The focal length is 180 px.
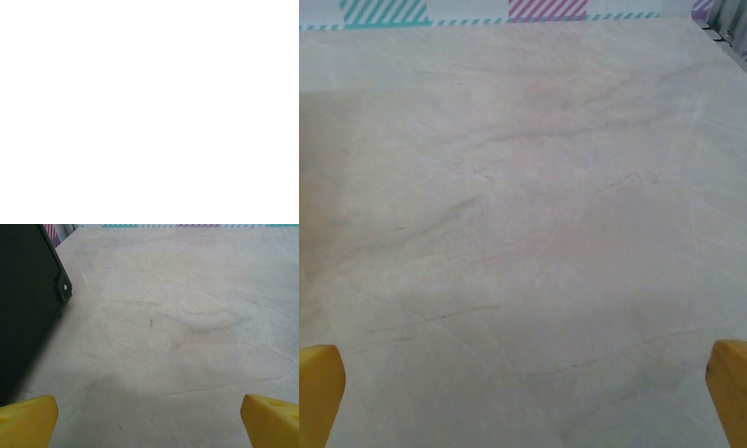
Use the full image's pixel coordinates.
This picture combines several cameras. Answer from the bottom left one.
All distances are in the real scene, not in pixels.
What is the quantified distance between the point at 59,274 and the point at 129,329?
0.325 ft

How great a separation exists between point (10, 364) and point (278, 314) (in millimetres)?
259

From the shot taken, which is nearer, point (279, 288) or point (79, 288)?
point (279, 288)

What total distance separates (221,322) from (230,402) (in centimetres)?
8.4

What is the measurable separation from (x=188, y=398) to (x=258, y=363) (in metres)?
0.070

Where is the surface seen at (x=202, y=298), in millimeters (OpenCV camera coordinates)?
(67, -46, 219)

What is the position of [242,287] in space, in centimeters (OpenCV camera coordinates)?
(11.8, -6.1, 22.5)

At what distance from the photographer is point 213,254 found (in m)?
0.282

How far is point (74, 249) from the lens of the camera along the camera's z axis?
0.338 meters

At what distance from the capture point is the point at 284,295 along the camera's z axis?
0.210 meters

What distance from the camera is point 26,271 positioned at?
0.515 feet

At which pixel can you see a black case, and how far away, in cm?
(23,308), 15.7 cm

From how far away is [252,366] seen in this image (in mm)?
158

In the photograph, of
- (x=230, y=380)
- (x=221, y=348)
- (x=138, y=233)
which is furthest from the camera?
(x=138, y=233)

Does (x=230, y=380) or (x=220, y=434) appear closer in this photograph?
(x=220, y=434)

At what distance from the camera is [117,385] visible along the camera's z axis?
0.158 metres

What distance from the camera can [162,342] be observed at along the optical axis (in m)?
0.183

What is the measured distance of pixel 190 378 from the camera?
0.511ft
